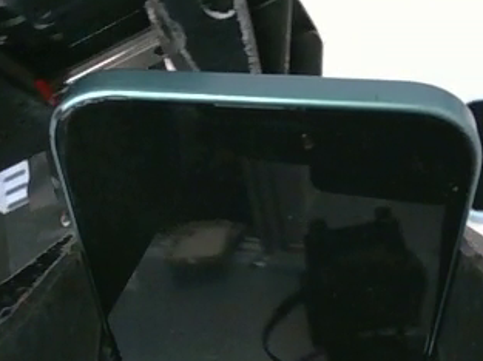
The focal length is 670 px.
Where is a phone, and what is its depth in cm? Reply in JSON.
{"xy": [267, 190], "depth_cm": 11.5}
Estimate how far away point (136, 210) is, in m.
0.118
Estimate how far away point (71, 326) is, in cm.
12.0
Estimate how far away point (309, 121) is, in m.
0.106
